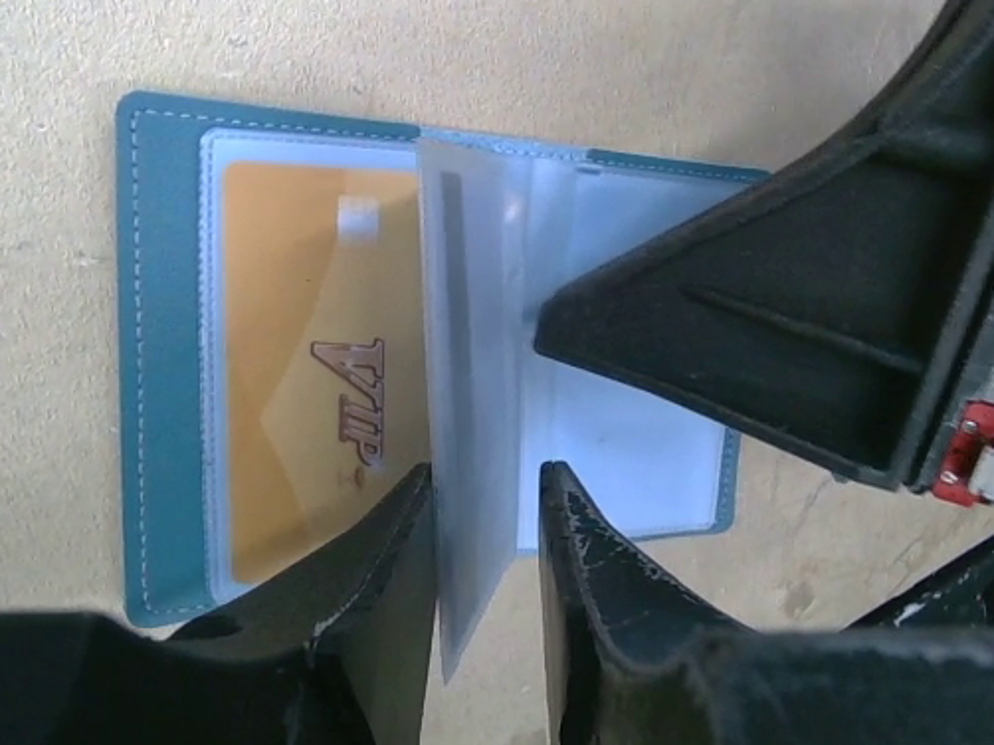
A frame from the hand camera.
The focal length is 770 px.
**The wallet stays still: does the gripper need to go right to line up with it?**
nope

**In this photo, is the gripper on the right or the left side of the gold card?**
right

